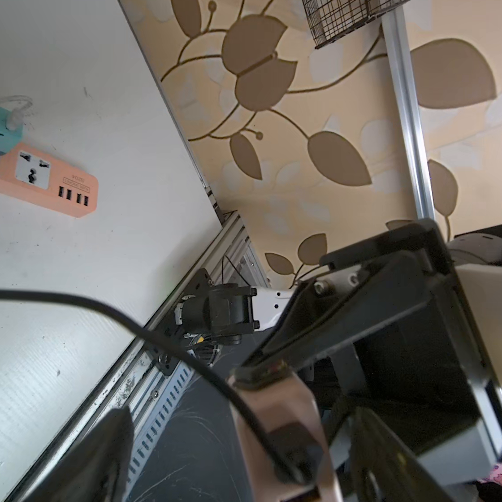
Q: displacement to the orange power strip, fingertip origin, gripper axes
A: That's 0.234 m to the left, 0.014 m up and 0.267 m forward.
